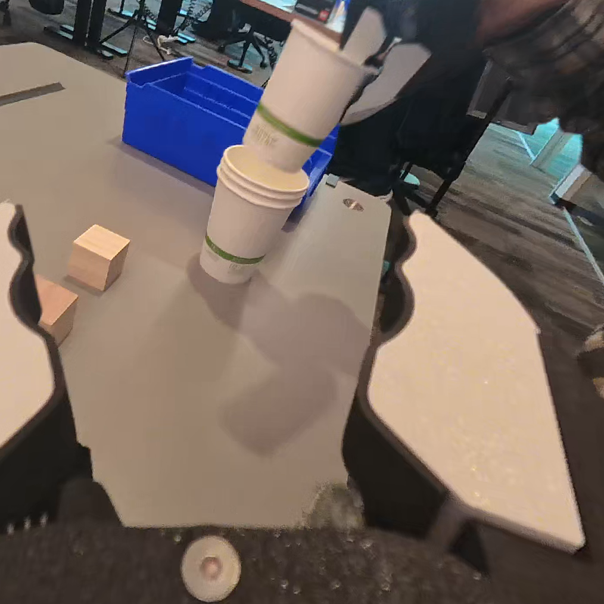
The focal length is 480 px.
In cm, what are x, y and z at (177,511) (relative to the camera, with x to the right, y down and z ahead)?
(-8.2, 13.2, 31.7)

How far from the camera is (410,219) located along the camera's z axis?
0.397 feet

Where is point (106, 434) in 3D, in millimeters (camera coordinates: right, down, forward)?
(-137, 91, 328)

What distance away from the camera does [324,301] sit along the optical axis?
1.828 feet

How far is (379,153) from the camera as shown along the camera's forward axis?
230.7cm

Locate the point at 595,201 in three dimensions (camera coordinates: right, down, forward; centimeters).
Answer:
(217.3, -80.5, 404.5)

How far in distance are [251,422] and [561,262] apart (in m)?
3.241

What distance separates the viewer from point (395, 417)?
0.249 feet

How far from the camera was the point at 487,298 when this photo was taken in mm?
100

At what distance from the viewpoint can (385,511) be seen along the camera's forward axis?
0.081 meters

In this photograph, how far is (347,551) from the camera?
5.6 cm

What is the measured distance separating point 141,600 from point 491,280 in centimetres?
8.5

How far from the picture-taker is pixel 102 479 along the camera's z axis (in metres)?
0.308

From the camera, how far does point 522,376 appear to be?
8.6cm
